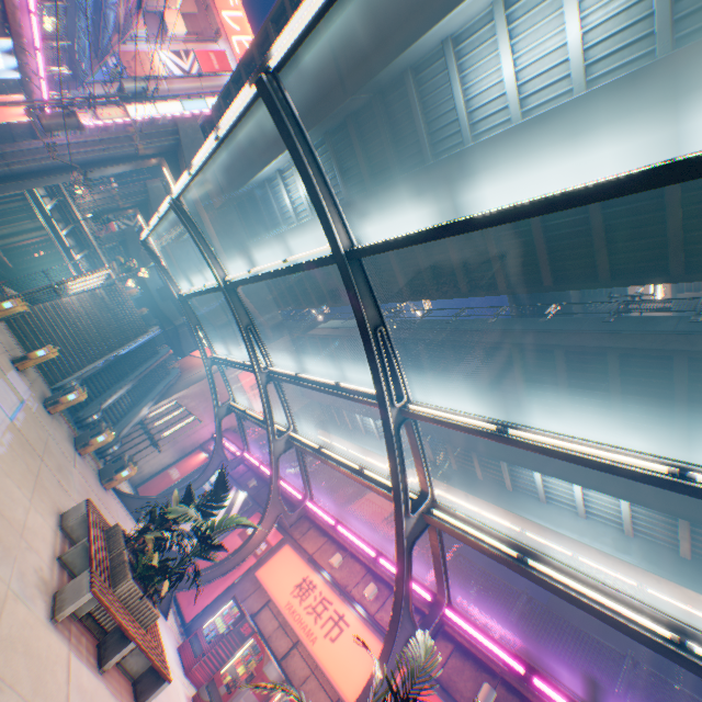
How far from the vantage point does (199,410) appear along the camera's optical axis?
2617 centimetres

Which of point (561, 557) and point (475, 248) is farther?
point (561, 557)

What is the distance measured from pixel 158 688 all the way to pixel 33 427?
328 inches

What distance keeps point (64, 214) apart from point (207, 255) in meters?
22.7

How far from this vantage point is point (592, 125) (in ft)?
28.5

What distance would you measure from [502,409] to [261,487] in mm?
13006

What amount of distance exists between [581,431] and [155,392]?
26.4 meters

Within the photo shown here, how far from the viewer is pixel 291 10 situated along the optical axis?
50.0 feet

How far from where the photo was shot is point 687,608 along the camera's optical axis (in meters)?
12.9

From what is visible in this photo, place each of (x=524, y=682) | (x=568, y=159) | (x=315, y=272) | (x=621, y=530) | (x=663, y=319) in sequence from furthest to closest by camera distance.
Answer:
(x=315, y=272)
(x=621, y=530)
(x=663, y=319)
(x=568, y=159)
(x=524, y=682)

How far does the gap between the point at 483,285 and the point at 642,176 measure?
12432 millimetres

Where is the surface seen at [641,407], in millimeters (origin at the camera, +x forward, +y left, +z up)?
(12586, -10403, -2026)

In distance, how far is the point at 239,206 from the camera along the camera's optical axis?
87.4 feet

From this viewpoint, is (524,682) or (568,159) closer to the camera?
(524,682)

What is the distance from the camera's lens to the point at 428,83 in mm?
12523

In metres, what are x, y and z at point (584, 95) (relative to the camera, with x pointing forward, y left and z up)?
(8.56, -5.69, 6.22)

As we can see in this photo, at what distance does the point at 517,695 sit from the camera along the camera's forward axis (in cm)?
812

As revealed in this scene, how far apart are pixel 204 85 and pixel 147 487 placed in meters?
50.3

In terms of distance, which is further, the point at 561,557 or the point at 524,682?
the point at 561,557

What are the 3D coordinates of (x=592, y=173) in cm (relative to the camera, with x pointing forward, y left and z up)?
(913, -629, 461)

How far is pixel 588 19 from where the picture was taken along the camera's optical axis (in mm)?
9023

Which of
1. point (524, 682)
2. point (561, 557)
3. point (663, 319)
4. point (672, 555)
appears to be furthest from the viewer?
point (561, 557)

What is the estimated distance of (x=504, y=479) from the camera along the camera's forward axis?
19.0 metres
